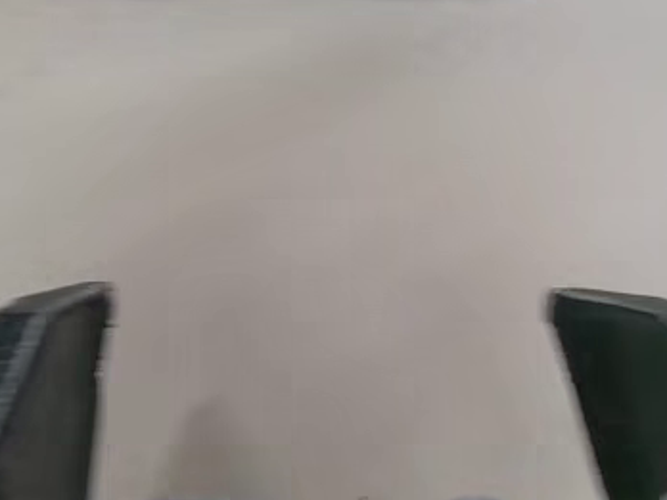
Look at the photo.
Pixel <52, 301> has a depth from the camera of 8.5 cm.
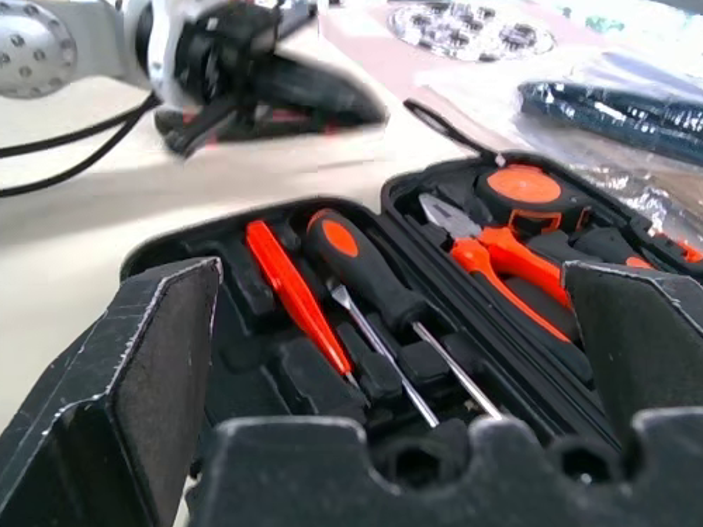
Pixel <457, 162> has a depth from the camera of 37.4 cm.
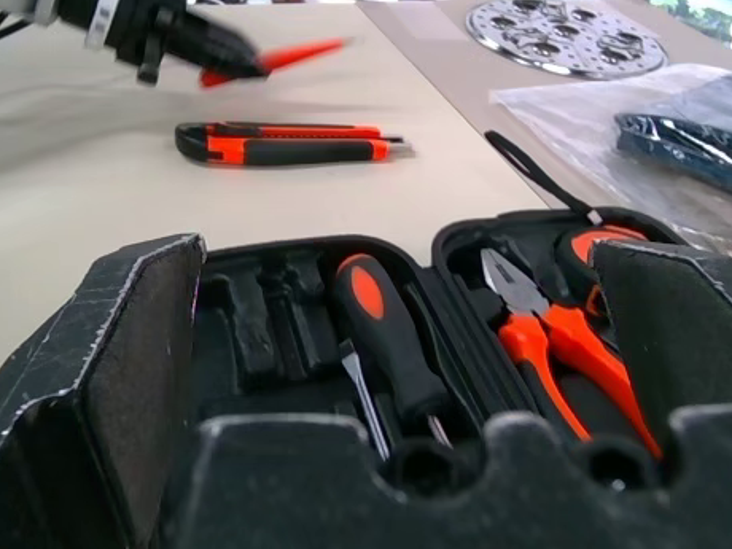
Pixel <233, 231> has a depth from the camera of 35.4 cm.
